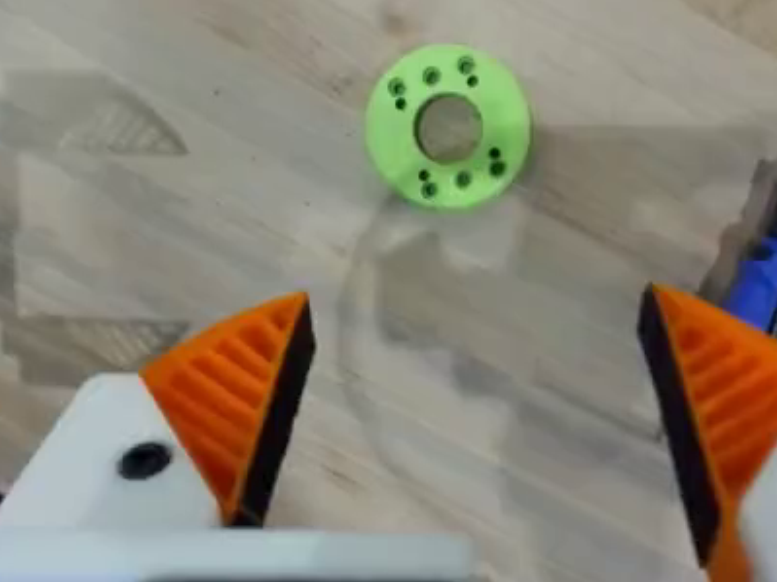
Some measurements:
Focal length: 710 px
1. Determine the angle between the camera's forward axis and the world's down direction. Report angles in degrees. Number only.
13
